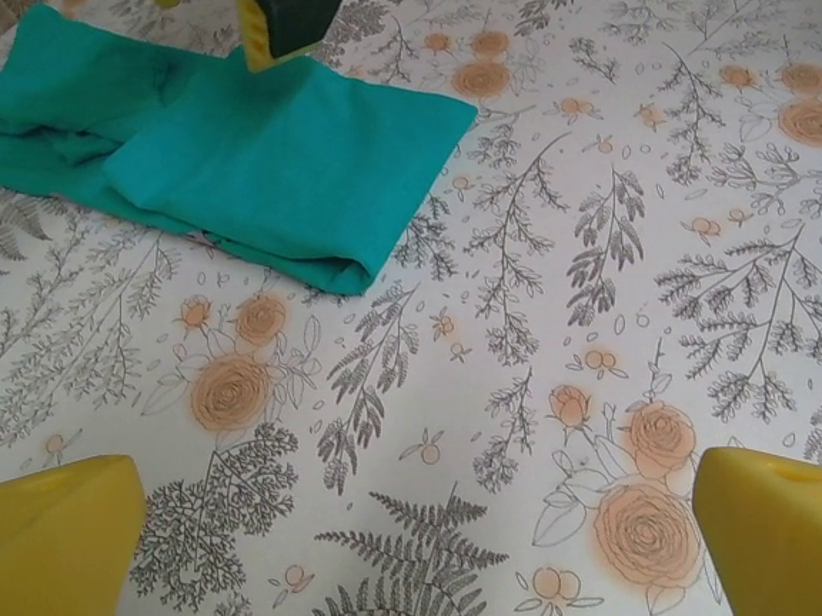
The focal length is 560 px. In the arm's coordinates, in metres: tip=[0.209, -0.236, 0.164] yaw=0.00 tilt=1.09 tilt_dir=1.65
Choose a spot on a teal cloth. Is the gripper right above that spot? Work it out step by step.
Teal cloth: pixel (301, 167)
Spot straight below the gripper: (470, 590)
Error right in the picture ≈ -0.085 m
Error up in the picture ≈ 0.225 m
Picture right, in the arm's axes = (cos(yaw), sin(yaw)) = (cos(0.00), sin(0.00)) = (1.000, 0.000)
Picture up, in the arm's axes = (-sin(yaw), cos(yaw)) = (0.000, 1.000)
Move = error right × picture right + error up × picture up = -0.085 × (1.000, 0.000) + 0.225 × (0.000, 1.000) = (-0.085, 0.225) m
Goal = tip + move = (0.209, -0.236) + (-0.085, 0.225) = (0.124, -0.011) m
Distance to move = √((-0.085)² + 0.225²) = 0.241 m
Lined up (within 0.02 m)? 0.241 ≥ 0.02, so no
